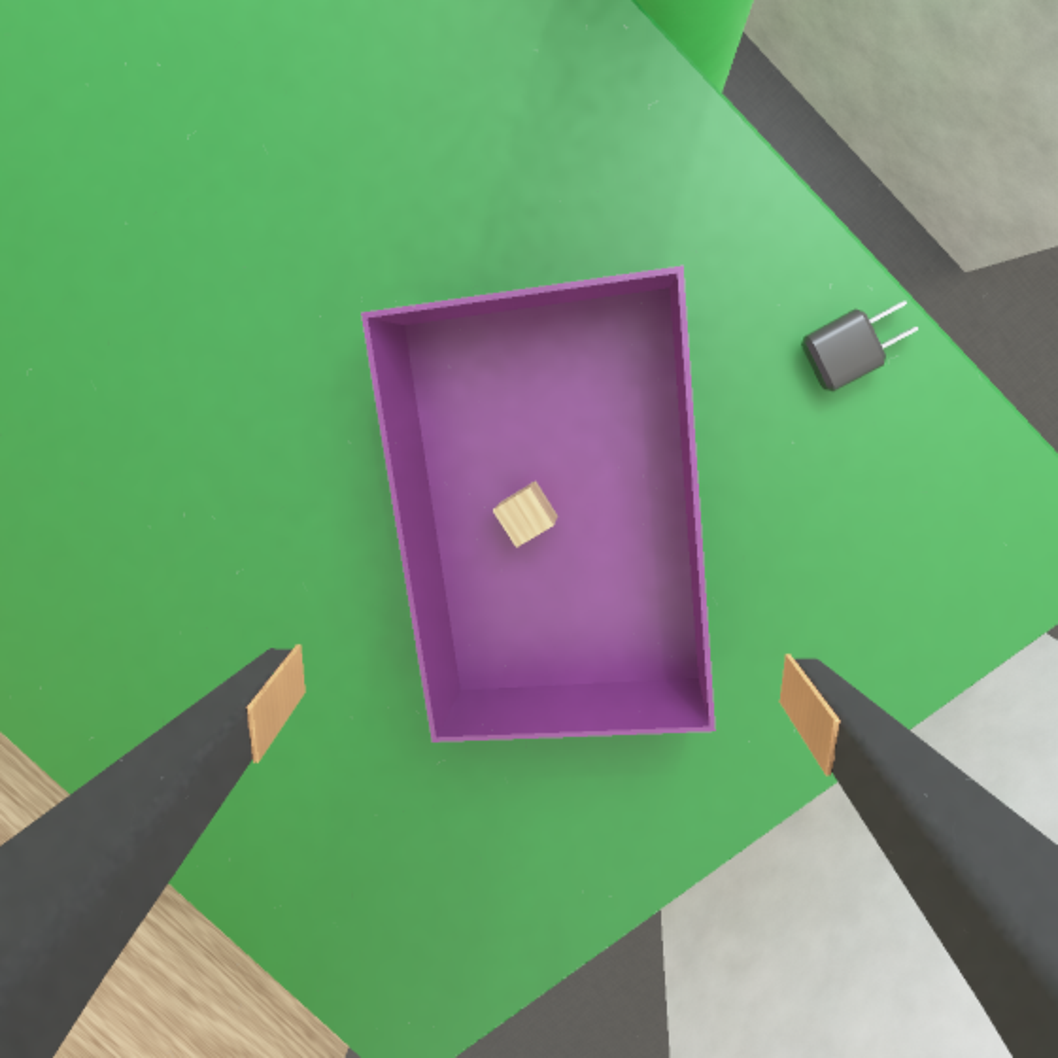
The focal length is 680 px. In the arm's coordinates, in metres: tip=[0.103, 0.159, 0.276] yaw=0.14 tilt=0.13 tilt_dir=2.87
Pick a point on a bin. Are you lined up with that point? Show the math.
Bin: pixel (605, 478)
Going straight down, the gripper lands at: (596, 477)
Offset right in the picture ≈ 0.005 m
Offset up in the picture ≈ -0.001 m
Picture right, in the arm's axes = (cos(yaw), sin(yaw)) = (cos(0.14), sin(0.14)) = (0.990, 0.140)
Picture up, in the arm's axes = (-sin(yaw), cos(yaw)) = (-0.140, 0.990)
Move = offset right · picture right + offset up · picture up = 0.005 · (0.990, 0.140) + (-0.001) · (-0.140, 0.990) = (0.005, 0.000) m
New position = tip + move = (0.103, 0.159) + (0.005, 0.000) = (0.108, 0.159) m
Length of the move = √(0.005² + 0.000²) = 0.005 m
Lined up (within 0.02 m)? 0.005 < 0.02, so yes
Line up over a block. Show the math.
Block: pixel (526, 514)
Going straight down, the gripper lands at: (596, 477)
Offset right in the picture ≈ -0.032 m
Offset up in the picture ≈ -0.016 m
Picture right, in the arm's axes = (cos(yaw), sin(yaw)) = (cos(0.14), sin(0.14)) = (0.990, 0.140)
Picture up, in the arm's axes = (-sin(yaw), cos(yaw)) = (-0.140, 0.990)
Move = offset right · picture right + offset up · picture up = -0.032 · (0.990, 0.140) + (-0.016) · (-0.140, 0.990) = (-0.029, -0.020) m
New position = tip + move = (0.103, 0.159) + (-0.029, -0.020) = (0.074, 0.139) m
Length of the move = √((-0.029)² + (-0.020)²) = 0.035 m
Lined up before moving (within 0.02 m)? 0.035 ≥ 0.02, so no
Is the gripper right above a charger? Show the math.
Charger: pixel (847, 348)
Going straight down, the gripper lands at: (596, 477)
Offset right in the picture ≈ 0.111 m
Offset up in the picture ≈ 0.064 m
Picture right, in the arm's axes = (cos(yaw), sin(yaw)) = (cos(0.14), sin(0.14)) = (0.990, 0.140)
Picture up, in the arm's axes = (-sin(yaw), cos(yaw)) = (-0.140, 0.990)
Move = offset right · picture right + offset up · picture up = 0.111 · (0.990, 0.140) + 0.064 · (-0.140, 0.990) = (0.101, 0.079) m
New position = tip + move = (0.103, 0.159) + (0.101, 0.079) = (0.204, 0.238) m
Length of the move = √(0.101² + 0.079²) = 0.128 m
Lined up (within 0.02 m)? 0.128 ≥ 0.02, so no
